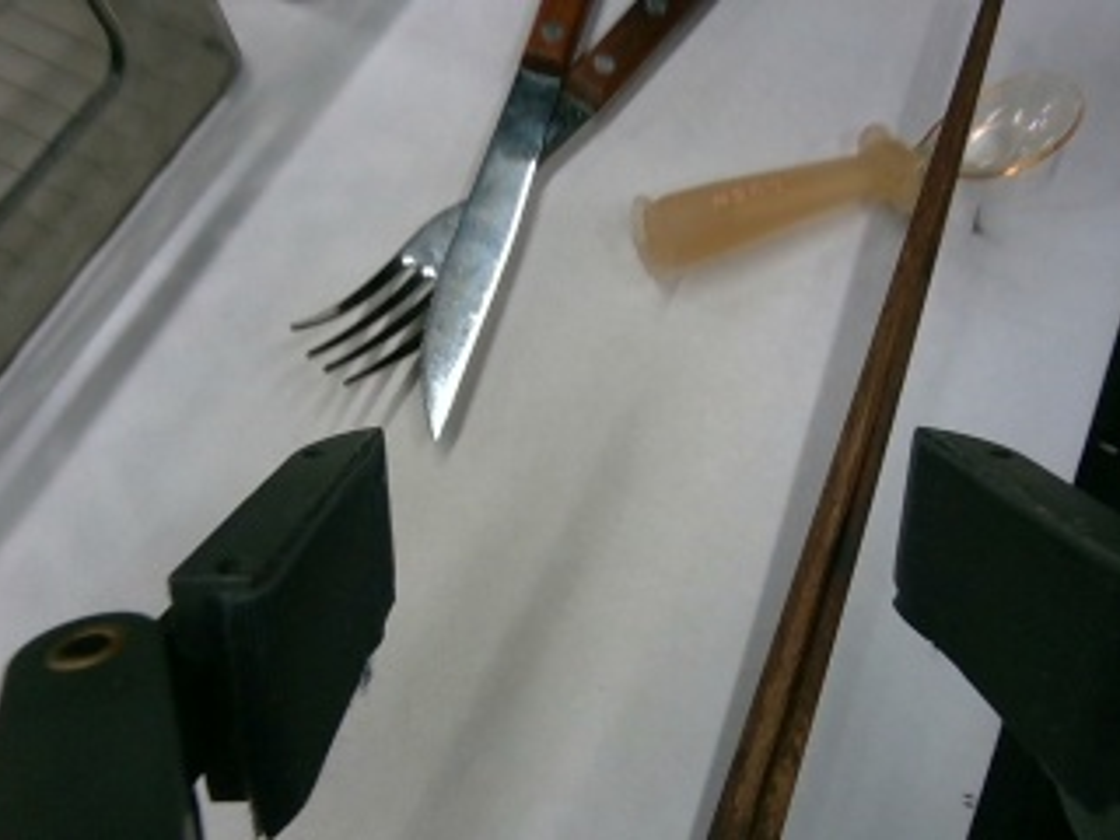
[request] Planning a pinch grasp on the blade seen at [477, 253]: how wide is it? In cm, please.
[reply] Maybe 1.4cm.
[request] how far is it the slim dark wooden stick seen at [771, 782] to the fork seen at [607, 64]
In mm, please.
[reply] My estimate is 184mm.
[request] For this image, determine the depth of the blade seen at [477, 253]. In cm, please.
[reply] I'd say 19.1cm.
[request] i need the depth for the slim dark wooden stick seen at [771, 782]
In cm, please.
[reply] I'd estimate 16.4cm.
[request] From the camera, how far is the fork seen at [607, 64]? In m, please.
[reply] Close to 0.207m.
